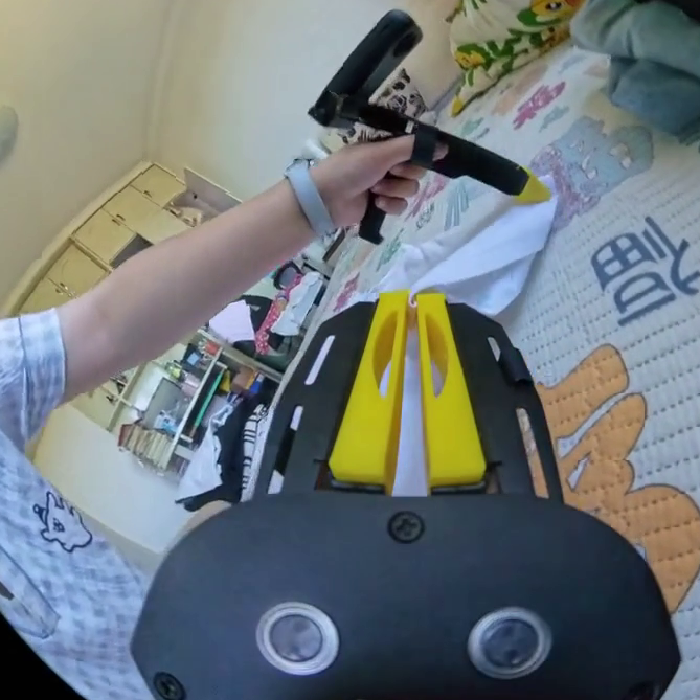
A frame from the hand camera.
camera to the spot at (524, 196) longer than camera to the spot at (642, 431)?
Yes.
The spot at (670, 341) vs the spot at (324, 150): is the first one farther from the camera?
No.
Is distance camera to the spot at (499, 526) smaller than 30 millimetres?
No.
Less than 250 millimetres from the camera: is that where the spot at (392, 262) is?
No.
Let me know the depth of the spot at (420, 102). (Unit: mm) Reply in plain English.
It's roughly 1239 millimetres from the lens.
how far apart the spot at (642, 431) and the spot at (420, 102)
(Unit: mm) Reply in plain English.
Roughly 1842 millimetres in a straight line.
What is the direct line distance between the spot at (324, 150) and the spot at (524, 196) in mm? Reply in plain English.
Roughly 2216 millimetres.
